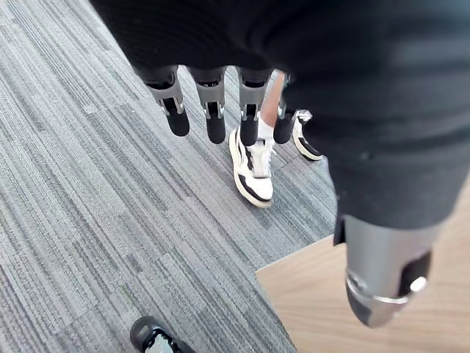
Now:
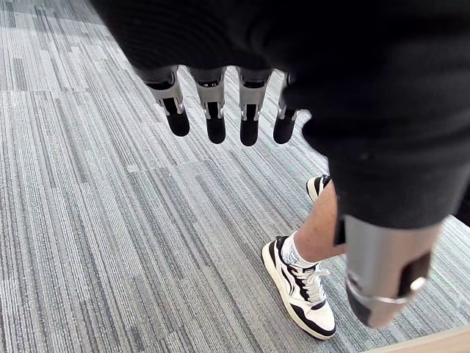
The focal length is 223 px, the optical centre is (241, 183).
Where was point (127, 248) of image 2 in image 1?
[106, 191]
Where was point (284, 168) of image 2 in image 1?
hidden
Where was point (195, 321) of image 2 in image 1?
[185, 242]
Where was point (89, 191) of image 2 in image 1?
[50, 139]
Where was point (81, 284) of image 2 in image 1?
[69, 228]
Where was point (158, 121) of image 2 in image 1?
[107, 49]
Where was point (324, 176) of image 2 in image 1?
hidden
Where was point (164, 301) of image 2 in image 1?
[153, 231]
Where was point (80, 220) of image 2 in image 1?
[50, 170]
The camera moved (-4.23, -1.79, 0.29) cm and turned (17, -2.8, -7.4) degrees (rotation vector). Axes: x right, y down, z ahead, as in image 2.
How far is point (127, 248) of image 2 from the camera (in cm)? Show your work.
Match in image 1: (106, 191)
Lens distortion: small
Without the rotation = (106, 191) rotated by (-17, 2.8, 7.4) degrees = (111, 241)
Parallax in x = 111 - 127 = -16 px
Pixels from centre = 111 - 241 = -130 px
Depth = (focal length × move right - pixels from centre × move ahead) / parallax = (223 × (-4.23) - (-130) × 0.29) / (-16) = (-943.29 - (-37.7)) / (-16) = -905.59 / (-16) = 56.6 cm
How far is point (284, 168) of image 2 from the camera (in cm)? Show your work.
Match in image 1: hidden, so can't triangulate
Estimated depth ≈ 107.6 cm
